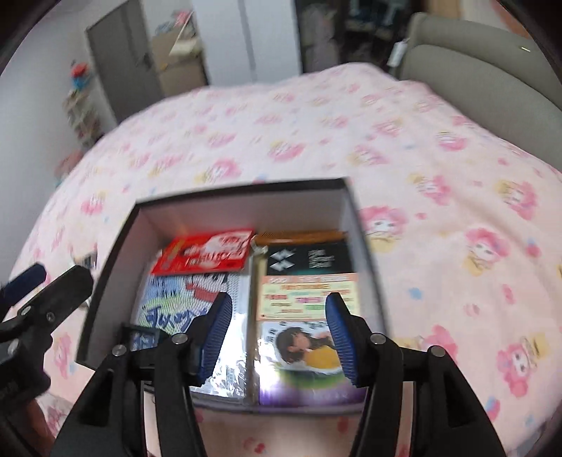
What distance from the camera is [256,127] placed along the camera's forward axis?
1.837 ft

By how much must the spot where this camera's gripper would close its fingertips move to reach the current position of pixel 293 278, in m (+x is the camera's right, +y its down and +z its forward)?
(0.016, 0.005, 0.108)

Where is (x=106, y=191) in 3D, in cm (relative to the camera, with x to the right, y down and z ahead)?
(-48.3, -13.8, 45.7)

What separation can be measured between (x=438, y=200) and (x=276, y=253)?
12.19 inches

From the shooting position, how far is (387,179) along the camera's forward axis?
0.366 meters

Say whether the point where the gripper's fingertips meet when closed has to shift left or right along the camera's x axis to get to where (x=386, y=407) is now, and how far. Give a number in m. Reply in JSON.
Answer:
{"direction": "right", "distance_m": 0.028}

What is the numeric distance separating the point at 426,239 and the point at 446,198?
0.119 m

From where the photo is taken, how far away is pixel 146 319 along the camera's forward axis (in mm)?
227

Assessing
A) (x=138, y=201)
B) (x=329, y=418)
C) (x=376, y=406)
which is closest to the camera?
(x=376, y=406)

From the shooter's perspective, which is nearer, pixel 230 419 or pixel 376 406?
pixel 376 406

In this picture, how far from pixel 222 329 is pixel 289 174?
1.193ft

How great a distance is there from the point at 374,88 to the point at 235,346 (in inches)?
34.09

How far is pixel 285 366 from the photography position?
18.0cm

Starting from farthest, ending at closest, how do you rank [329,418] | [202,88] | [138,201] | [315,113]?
1. [202,88]
2. [315,113]
3. [138,201]
4. [329,418]

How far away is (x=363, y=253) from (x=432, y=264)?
0.486 ft

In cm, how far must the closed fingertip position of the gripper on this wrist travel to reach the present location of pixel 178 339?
7.1

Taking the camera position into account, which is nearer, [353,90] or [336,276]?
[336,276]

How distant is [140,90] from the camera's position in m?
1.616

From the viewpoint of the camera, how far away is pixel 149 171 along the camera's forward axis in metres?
0.495

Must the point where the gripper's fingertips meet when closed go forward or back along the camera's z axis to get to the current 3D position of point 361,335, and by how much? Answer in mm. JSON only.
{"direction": "back", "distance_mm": 55}

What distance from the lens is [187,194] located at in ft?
0.864

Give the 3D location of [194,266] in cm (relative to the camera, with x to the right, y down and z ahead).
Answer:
(-10.4, 3.3, 25.6)

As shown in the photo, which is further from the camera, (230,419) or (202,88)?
(202,88)

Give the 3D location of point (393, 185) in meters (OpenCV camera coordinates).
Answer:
(0.213, -0.101, 0.353)

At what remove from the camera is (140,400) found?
1.95 inches

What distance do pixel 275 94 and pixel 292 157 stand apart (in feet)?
1.622

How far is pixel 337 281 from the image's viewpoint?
22.6 centimetres
